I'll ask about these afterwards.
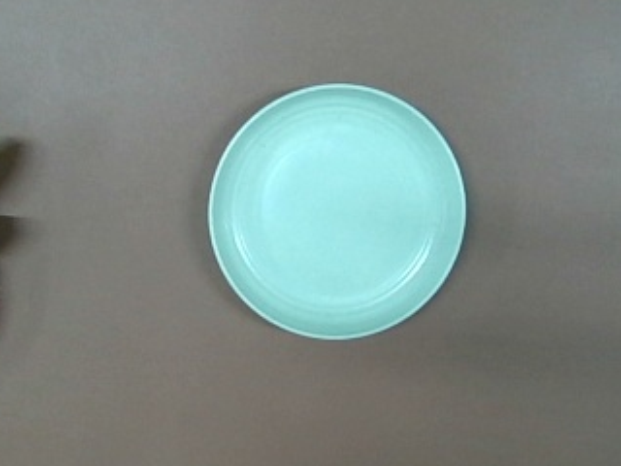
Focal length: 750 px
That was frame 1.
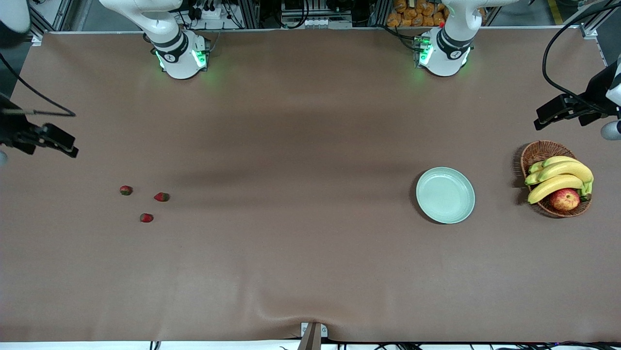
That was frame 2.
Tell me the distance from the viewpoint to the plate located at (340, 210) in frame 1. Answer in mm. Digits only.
599

